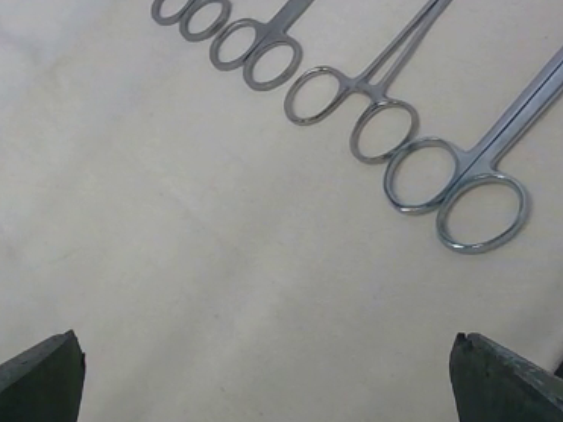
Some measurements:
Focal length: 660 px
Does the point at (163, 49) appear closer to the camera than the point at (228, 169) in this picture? No.
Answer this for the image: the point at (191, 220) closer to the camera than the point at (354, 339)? No.
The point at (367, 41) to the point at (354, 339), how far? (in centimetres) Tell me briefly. Roughly 13.0 centimeters in a straight line.
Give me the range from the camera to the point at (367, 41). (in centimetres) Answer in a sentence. The point at (367, 41) sits about 28.3 centimeters away.
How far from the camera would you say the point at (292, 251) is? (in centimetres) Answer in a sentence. It's 25.0 centimeters away.
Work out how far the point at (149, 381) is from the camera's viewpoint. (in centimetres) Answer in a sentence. I'd estimate 24.7 centimeters.
